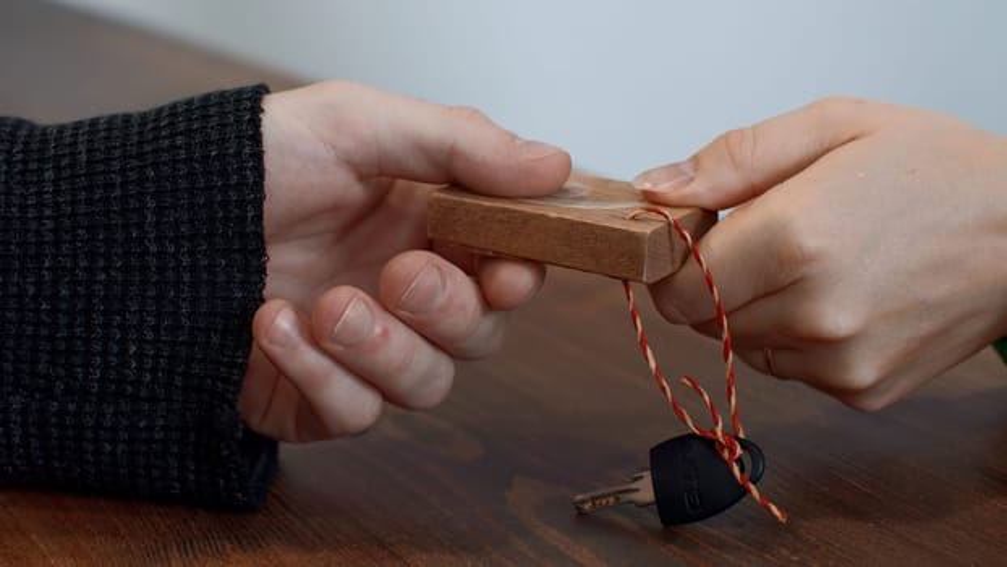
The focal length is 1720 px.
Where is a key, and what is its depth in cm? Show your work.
Location: (680, 481)
Edge pixels: (573, 504), (764, 464)
Apparent size = sqrt((764 - 573)^2 + (504 - 464)^2) = 195 px
True size: about 5.4 cm
Depth = focal length * true size / apparent size = 1720 * 5.4 / 195 = 47.6 cm
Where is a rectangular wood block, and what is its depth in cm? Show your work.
Location: (570, 229)
Edge pixels: (428, 216), (696, 238)
Apparent size = sqrt((696 - 428)^2 + (238 - 216)^2) = 269 px
True size: about 7.6 cm
Depth = focal length * true size / apparent size = 1720 * 7.6 / 269 = 48.6 cm
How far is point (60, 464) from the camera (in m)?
0.509
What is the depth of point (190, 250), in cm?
51.4
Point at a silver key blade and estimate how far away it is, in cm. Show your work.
Location: (619, 494)
Edge pixels: (573, 506), (653, 485)
Apparent size = sqrt((653 - 573)^2 + (506 - 485)^2) = 83 px
True size: about 2.3 cm
Depth = focal length * true size / apparent size = 1720 * 2.3 / 83 = 47.7 cm
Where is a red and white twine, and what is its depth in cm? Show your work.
Location: (729, 363)
Edge pixels: (648, 208), (777, 519)
Apparent size = sqrt((777 - 648)^2 + (519 - 208)^2) = 337 px
True size: about 9.3 cm
Depth = focal length * true size / apparent size = 1720 * 9.3 / 337 = 47.5 cm
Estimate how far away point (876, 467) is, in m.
0.520
